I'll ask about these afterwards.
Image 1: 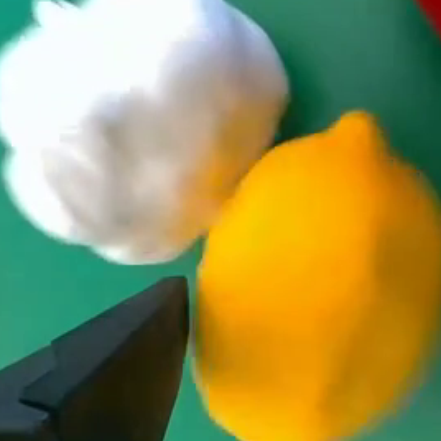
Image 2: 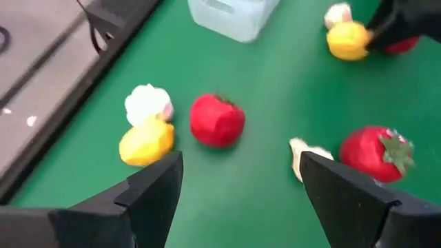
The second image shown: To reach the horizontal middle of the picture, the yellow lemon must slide right.
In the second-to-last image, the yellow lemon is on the right.
